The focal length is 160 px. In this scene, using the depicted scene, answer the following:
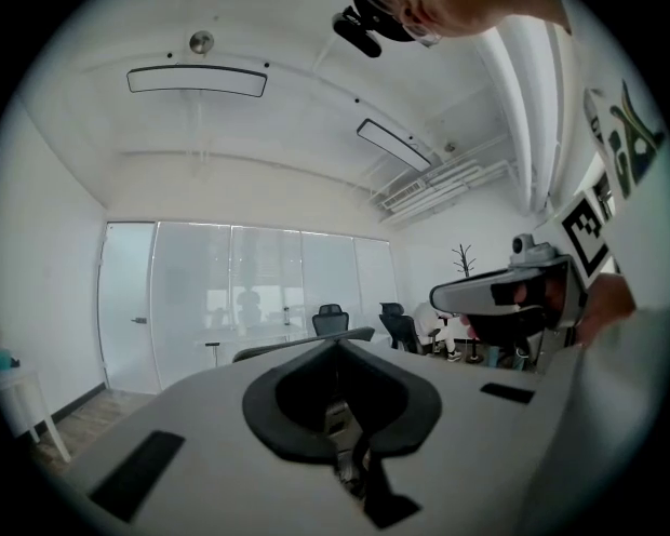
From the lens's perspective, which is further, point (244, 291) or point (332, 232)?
point (332, 232)

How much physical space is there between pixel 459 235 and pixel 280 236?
125.96 inches

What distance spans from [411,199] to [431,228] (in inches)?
31.02

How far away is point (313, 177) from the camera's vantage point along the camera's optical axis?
2.96 meters

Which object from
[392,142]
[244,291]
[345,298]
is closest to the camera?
[392,142]

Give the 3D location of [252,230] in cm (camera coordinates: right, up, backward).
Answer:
(-122.2, 55.0, -223.0)

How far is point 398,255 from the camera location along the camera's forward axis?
3.75 m

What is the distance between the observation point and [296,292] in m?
2.40

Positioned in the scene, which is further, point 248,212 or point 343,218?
point 343,218

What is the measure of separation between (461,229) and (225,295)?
401.4 cm

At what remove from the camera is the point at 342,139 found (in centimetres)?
210.1

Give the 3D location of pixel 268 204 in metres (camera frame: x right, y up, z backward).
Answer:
(-1.065, 1.011, -2.406)

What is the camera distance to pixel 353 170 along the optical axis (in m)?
2.77

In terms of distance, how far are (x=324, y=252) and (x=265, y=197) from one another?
134.7cm

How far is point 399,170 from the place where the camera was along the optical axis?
107.27 inches

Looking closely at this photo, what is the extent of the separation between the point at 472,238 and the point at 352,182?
2550 millimetres

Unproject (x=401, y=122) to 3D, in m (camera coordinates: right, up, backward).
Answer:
(0.906, 2.002, -1.690)

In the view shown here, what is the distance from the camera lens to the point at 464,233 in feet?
8.23

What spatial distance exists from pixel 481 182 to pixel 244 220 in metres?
3.95

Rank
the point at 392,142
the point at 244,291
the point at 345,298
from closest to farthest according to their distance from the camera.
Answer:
the point at 392,142 → the point at 244,291 → the point at 345,298

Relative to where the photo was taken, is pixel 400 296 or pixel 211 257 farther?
pixel 400 296

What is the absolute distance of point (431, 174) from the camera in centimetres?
245.2

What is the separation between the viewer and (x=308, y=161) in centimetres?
251.3
